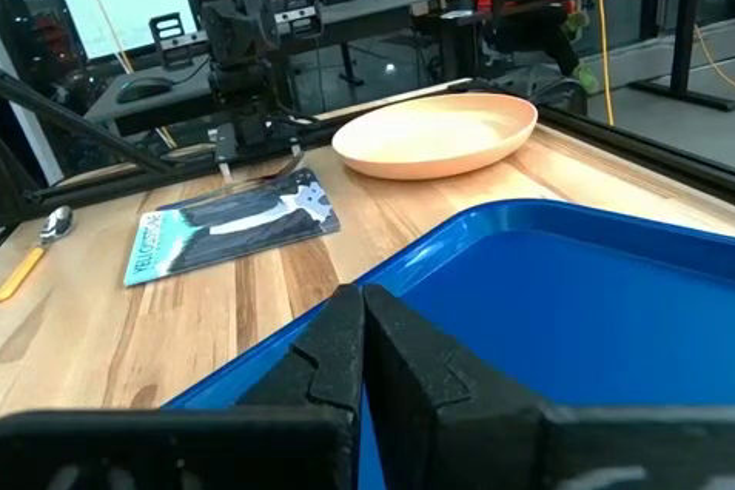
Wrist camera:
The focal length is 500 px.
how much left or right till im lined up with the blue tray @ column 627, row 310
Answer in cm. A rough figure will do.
Right by 18 cm

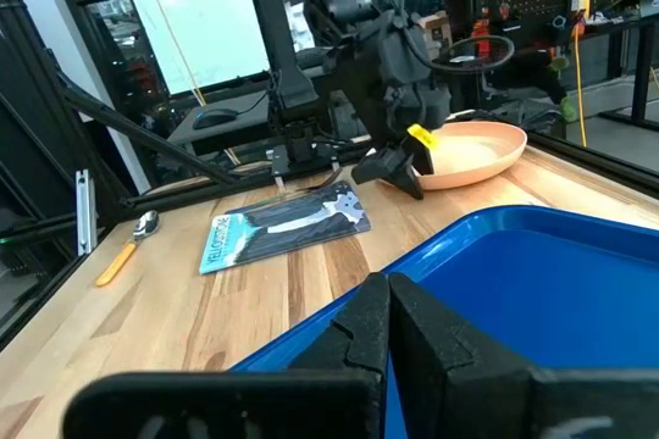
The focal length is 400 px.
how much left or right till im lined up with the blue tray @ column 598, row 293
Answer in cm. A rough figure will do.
Right by 18 cm

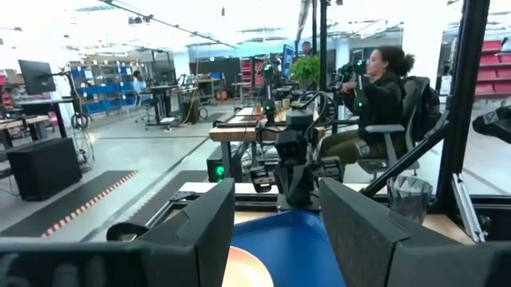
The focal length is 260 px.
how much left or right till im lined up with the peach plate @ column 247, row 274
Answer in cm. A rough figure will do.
Left by 3 cm

